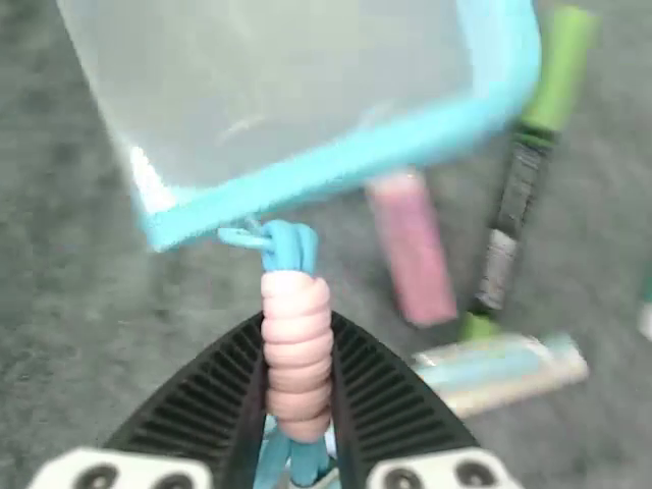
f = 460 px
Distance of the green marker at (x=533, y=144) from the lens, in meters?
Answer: Approx. 0.175 m.
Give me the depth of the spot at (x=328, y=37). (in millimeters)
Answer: Approx. 164 mm.
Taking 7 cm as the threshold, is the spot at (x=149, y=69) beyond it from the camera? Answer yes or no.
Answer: Yes.
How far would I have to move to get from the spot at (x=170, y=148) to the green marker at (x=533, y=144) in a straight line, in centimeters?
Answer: Approx. 13.5 cm.
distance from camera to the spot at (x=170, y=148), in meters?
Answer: Approx. 0.166 m.
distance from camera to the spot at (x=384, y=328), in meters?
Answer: Approx. 0.183 m.
